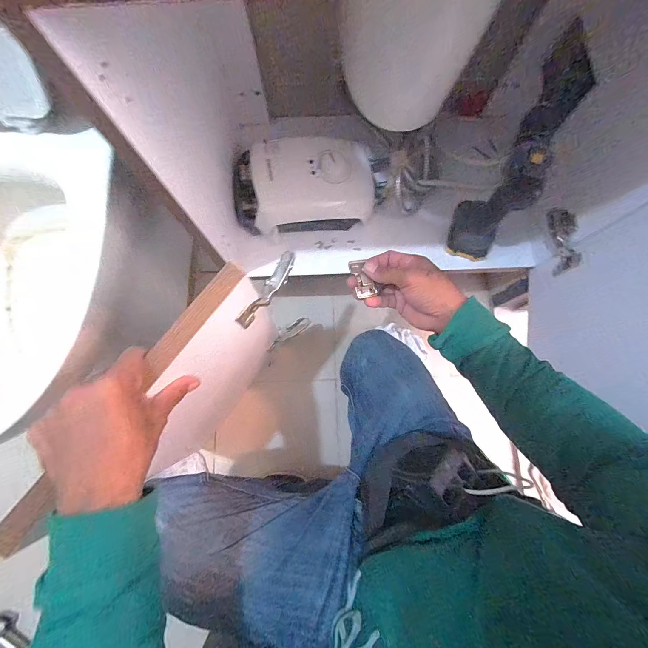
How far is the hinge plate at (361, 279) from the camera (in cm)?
42.7
